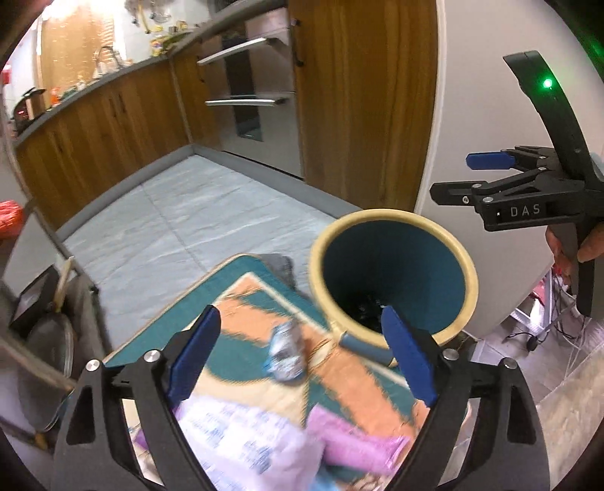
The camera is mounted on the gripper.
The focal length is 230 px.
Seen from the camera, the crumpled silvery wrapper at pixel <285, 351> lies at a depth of 22.3 cm.
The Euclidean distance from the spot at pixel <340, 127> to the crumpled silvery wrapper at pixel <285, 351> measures 54.0 cm.
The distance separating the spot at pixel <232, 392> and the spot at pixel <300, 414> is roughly 8.4 cm.
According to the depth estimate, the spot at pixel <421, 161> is 43.9 cm from the camera.
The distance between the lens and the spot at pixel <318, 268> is 31.2 cm.
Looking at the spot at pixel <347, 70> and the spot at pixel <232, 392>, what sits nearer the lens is the spot at pixel <232, 392>.
